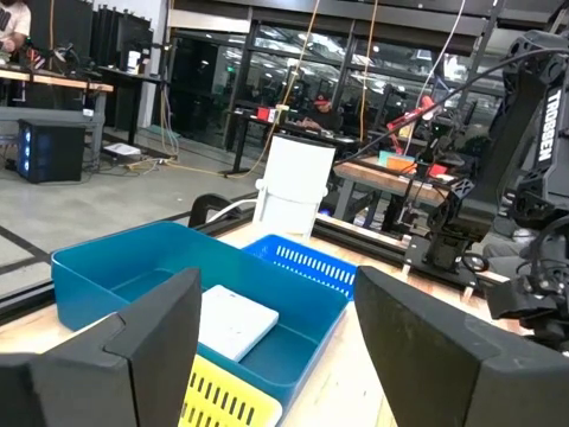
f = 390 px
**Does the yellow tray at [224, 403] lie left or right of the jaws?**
left

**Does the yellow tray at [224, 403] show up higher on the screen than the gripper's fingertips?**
no

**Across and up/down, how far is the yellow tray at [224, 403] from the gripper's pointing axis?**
left 2.6 centimeters and down 16.1 centimeters

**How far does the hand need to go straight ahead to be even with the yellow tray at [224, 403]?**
approximately 11.3 centimeters

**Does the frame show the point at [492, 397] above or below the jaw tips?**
below

